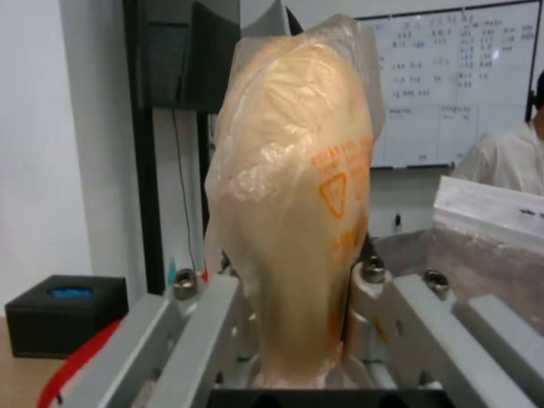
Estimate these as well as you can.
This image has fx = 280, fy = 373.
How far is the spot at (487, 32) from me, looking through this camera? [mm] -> 2357
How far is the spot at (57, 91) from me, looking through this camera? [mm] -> 650
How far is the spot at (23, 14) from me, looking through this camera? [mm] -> 619
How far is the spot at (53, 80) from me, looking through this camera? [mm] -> 645
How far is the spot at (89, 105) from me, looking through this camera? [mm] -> 701
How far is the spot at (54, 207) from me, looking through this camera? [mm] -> 706
